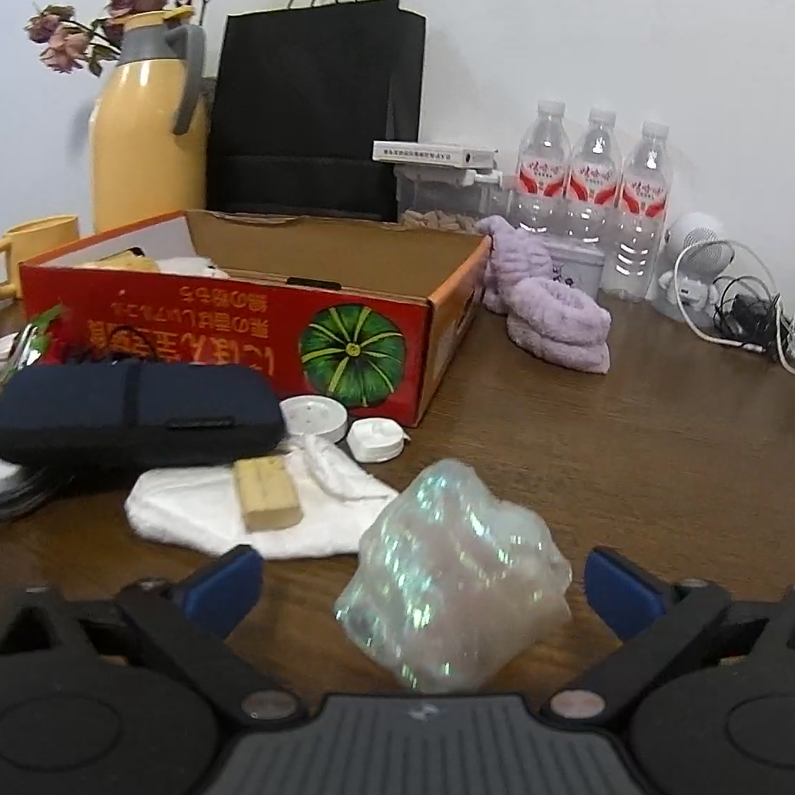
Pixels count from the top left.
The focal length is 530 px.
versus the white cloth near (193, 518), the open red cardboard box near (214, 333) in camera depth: farther
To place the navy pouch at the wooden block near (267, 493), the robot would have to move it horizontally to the right in the image.
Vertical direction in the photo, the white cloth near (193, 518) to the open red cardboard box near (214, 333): up.
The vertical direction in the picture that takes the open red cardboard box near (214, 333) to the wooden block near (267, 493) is down.
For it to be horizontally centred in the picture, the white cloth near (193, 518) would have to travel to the right.
